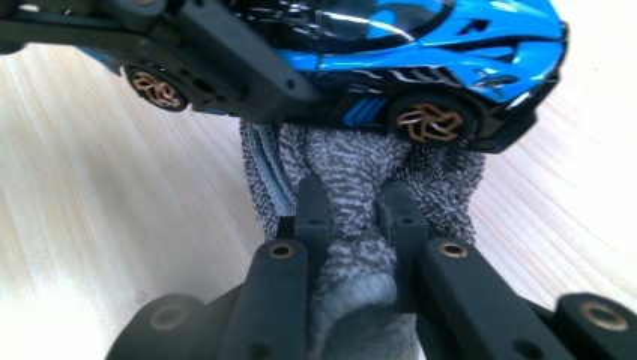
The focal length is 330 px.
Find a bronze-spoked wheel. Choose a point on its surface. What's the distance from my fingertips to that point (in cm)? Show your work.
Where the fingertips would meet: pixel (343, 198), depth ≈ 11.2 cm
Bronze-spoked wheel: pixel (431, 119), depth ≈ 8.7 cm
Forward = object depth - fingertip depth = 8.7 - 11.2 = -2.5 cm
Right of the fingertips ≈ 2.2 cm
Down from the fingertips ≈ -2.3 cm
Total distance = sqrt(forward^2 + right^2 + down^2) = sqrt((-2.5)^2 + 2.2^2 + (-2.3)^2) = 4.0 cm
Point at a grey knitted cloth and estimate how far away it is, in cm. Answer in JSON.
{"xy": [356, 330], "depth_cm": 7.7}
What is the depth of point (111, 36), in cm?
6.7
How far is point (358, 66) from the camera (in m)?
0.085
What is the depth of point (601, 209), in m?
0.174
